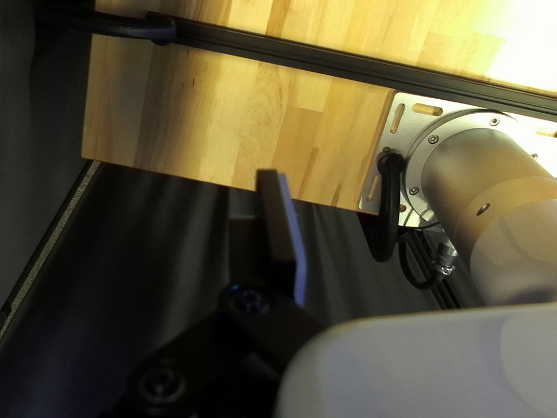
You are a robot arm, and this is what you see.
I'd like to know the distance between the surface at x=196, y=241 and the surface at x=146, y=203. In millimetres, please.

127

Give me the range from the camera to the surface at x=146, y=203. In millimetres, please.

996

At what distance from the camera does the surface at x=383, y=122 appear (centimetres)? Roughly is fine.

56

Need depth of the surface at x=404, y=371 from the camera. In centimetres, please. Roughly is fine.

7

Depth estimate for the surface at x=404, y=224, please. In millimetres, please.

598

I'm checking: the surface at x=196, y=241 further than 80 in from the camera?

no

